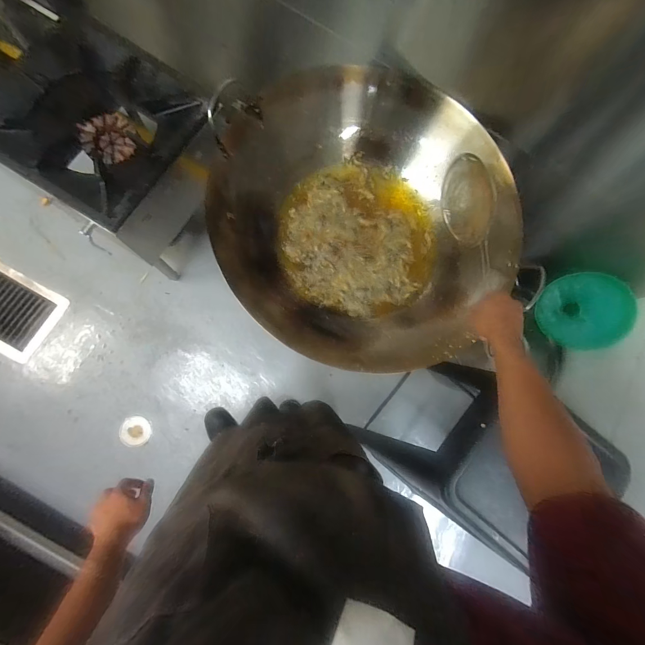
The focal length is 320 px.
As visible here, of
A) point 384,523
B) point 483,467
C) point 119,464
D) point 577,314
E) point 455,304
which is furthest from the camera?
point 119,464

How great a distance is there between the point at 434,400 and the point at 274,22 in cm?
148.7

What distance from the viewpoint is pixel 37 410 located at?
49.49 inches

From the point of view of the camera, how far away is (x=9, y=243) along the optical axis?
1359 mm

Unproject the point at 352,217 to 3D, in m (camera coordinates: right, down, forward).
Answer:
(0.082, -0.286, 0.872)

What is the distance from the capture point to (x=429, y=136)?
851 mm

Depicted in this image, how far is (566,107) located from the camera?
1337 mm

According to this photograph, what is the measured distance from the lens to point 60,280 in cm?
132.4

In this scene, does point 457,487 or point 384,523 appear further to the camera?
point 457,487

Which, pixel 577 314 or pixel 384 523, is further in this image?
pixel 577 314

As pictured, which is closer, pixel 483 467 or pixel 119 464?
pixel 483 467

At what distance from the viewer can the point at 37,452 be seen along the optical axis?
4.069 feet

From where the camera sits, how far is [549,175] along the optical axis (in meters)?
1.46

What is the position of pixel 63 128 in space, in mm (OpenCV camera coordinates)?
(-809, -608, 1001)

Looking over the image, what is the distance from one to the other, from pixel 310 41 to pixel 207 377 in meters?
1.28

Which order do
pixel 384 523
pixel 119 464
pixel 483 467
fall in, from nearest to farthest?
pixel 384 523 → pixel 483 467 → pixel 119 464

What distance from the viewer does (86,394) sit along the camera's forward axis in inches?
50.92

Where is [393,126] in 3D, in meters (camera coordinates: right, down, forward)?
(0.190, -0.526, 0.861)

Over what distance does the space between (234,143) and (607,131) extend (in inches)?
57.72

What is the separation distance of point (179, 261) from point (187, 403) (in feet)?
1.94

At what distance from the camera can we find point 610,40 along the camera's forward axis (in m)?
1.17

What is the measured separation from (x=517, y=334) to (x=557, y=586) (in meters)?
0.33

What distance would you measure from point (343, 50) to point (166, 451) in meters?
1.58
